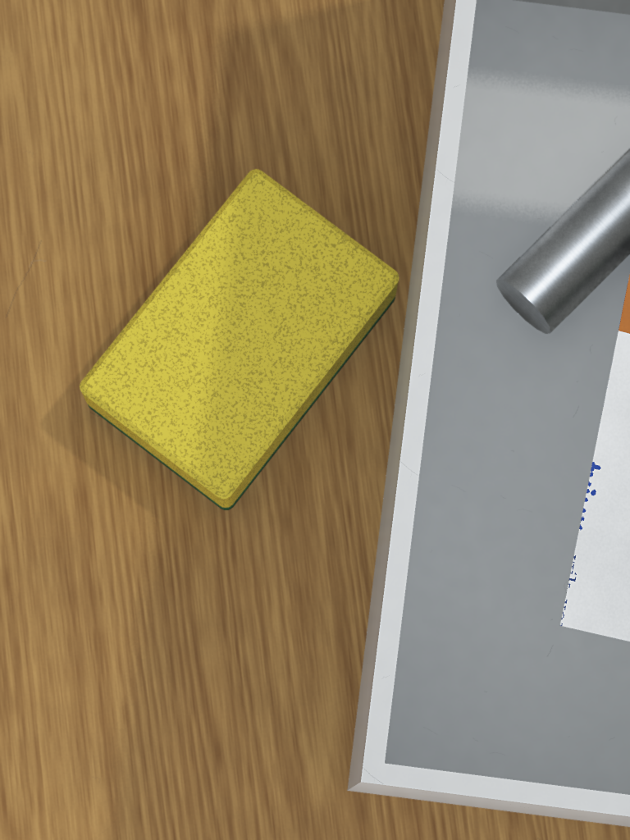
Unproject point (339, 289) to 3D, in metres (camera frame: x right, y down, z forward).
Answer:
(0.008, -0.046, 0.792)

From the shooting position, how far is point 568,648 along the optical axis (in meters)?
0.80

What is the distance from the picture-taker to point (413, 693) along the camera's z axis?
0.80 meters

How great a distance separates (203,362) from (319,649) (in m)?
0.11

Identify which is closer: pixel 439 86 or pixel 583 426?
pixel 439 86

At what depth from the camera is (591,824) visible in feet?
2.60

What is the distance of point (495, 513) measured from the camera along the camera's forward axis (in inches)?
31.82

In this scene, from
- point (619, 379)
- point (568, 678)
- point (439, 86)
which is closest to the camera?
point (619, 379)

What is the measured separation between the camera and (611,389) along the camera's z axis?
63.9cm

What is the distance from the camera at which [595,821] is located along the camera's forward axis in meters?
0.77

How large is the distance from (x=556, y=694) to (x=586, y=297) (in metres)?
0.14

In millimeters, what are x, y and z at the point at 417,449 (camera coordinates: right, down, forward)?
(29, 8, 643)

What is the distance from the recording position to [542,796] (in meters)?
0.63

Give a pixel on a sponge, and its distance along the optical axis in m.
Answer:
(240, 339), 0.789 m

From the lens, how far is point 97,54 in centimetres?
84.0

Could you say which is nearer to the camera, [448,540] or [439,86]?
[439,86]

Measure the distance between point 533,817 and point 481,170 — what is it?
23.3cm

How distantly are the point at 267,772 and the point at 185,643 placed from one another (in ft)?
0.17
